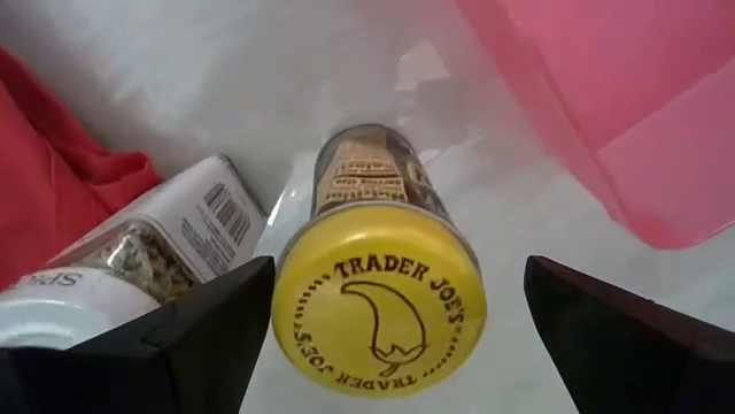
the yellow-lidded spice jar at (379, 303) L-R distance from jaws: 8 mm to the left
